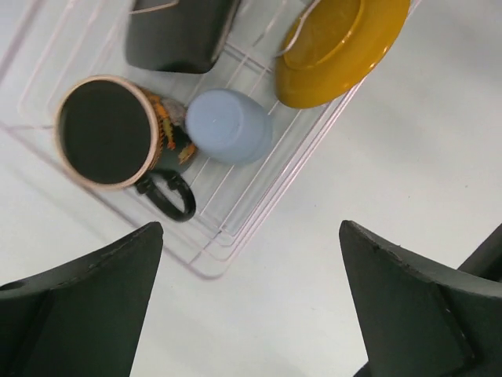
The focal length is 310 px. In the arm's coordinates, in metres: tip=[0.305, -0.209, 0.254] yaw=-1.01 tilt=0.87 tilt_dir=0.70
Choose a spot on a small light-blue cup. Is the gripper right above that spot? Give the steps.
Small light-blue cup: at (229, 126)
Spot straight below the gripper: (284, 200)
Gap right in the image ≈ -0.037 m
Gap up in the image ≈ 0.072 m
Image right, in the arm's axes = (cos(yaw), sin(yaw)) = (cos(-1.01), sin(-1.01)) = (0.532, -0.847)
Image up, in the arm's axes = (-sin(yaw), cos(yaw)) = (0.847, 0.532)
Move = gap right × image right + gap up × image up = -0.037 × (0.532, -0.847) + 0.072 × (0.847, 0.532) = (0.041, 0.070) m
Target = tip + move = (0.305, -0.209) + (0.041, 0.070) = (0.346, -0.139) m
Length of the move = √(0.041² + 0.070²) = 0.081 m
Lined up (within 0.02 m)? 0.081 ≥ 0.02, so no
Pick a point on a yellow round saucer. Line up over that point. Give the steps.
Yellow round saucer: at (346, 35)
Spot straight below the gripper: (284, 200)
Gap right in the image ≈ 0.063 m
Gap up in the image ≈ 0.147 m
Image right, in the arm's axes = (cos(yaw), sin(yaw)) = (cos(-1.01), sin(-1.01)) = (0.532, -0.847)
Image up, in the arm's axes = (-sin(yaw), cos(yaw)) = (0.847, 0.532)
Move = gap right × image right + gap up × image up = 0.063 × (0.532, -0.847) + 0.147 × (0.847, 0.532) = (0.158, 0.025) m
Target = tip + move = (0.305, -0.209) + (0.158, 0.025) = (0.463, -0.184) m
Length of the move = √(0.158² + 0.025²) = 0.160 m
Lined up already (within 0.02 m)? 0.160 ≥ 0.02, so no
